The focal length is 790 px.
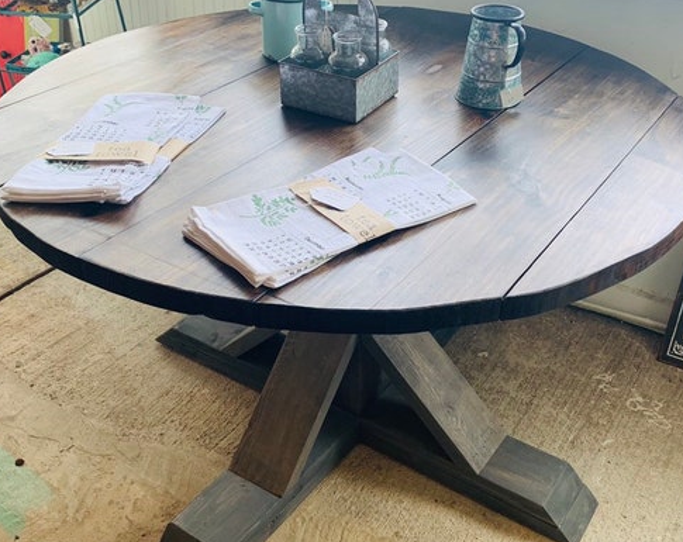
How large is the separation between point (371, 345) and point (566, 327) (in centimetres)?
79

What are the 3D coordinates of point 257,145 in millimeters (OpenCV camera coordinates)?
(-142, -210, 1349)

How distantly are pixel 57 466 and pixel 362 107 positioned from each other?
962 mm

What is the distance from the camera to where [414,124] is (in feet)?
4.64

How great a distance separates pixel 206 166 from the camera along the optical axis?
1.29 metres

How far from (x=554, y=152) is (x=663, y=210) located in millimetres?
230

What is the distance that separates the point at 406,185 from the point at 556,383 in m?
0.86

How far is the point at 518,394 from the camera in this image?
1.83m

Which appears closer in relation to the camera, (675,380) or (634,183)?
(634,183)

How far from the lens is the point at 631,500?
1566 millimetres

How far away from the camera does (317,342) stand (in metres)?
1.43

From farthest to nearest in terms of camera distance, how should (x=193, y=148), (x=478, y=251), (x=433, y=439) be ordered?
(x=433, y=439), (x=193, y=148), (x=478, y=251)

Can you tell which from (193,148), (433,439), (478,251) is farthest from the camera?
(433,439)

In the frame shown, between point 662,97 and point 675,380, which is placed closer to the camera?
point 662,97

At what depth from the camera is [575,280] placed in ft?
3.38

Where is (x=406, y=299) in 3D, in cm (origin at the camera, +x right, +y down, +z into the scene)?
(8, 4, 99)

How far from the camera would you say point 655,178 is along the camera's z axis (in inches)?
49.3

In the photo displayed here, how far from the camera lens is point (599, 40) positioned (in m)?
1.84

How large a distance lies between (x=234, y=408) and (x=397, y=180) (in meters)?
0.80

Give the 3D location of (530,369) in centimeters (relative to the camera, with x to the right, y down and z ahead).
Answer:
(46, 24, 191)

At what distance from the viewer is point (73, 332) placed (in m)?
2.03

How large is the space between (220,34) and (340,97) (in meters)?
0.56
